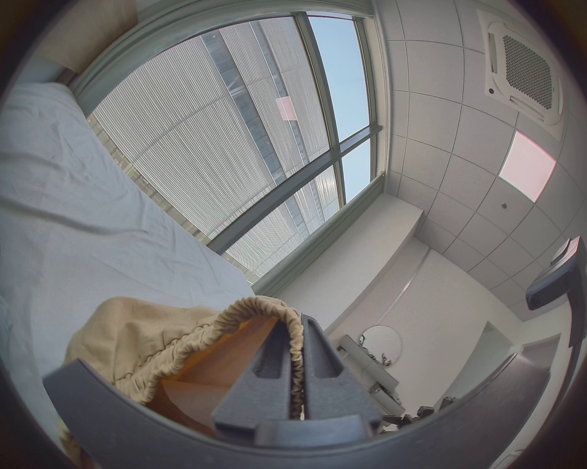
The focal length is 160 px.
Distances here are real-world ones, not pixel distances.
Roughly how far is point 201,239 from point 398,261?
3.031 m

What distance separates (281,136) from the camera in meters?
1.257

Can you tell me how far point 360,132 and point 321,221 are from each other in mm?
1333

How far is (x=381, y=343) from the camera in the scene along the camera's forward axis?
1.930 metres

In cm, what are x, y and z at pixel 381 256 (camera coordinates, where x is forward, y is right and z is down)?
(201.2, 123.3, 29.8)

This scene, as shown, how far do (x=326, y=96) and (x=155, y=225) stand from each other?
1699mm

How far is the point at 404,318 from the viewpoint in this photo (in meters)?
2.026

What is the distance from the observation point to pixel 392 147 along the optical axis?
1.877 m

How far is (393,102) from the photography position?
1.371 meters

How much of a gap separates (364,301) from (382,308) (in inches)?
12.34

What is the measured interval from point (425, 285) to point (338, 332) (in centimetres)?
171.8

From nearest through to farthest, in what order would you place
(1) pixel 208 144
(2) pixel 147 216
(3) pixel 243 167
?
(2) pixel 147 216, (1) pixel 208 144, (3) pixel 243 167

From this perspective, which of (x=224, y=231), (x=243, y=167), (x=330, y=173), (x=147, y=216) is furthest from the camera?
(x=330, y=173)

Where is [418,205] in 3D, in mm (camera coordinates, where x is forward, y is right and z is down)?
(2123, 2036, -479)

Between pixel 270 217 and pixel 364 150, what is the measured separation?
5.628 feet

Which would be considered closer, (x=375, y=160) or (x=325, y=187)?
(x=325, y=187)

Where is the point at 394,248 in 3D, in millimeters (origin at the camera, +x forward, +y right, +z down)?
(2009, 1444, 196)

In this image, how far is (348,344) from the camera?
1.782 meters

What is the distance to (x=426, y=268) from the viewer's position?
2.290 m

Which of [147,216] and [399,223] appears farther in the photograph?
[399,223]

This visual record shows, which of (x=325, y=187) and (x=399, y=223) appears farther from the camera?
(x=399, y=223)

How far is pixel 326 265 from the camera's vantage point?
215.7 cm

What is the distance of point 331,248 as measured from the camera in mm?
2290
